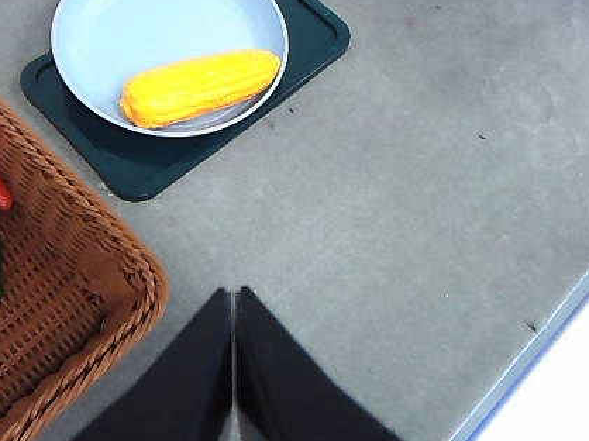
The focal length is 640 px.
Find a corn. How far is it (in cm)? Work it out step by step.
Location: (172, 93)
Endpoints: (122, 107), (279, 63)
Apparent span = sqrt((279 - 122)**2 + (107 - 63)**2) = 163 px
True span ~ 13.9 cm
Distance from the camera = focal length * true span / apparent span = 640 * 13.9 / 163 = 54.6 cm
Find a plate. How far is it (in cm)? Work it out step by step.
Location: (147, 9)
Endpoints: (51, 42), (288, 42)
Apparent span = 288 - 51 = 237 px
True span ~ 20.7 cm
Distance from the camera = focal length * true span / apparent span = 640 * 20.7 / 237 = 55.9 cm
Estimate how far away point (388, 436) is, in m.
0.074
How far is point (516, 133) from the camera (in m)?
0.568
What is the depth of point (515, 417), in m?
0.443
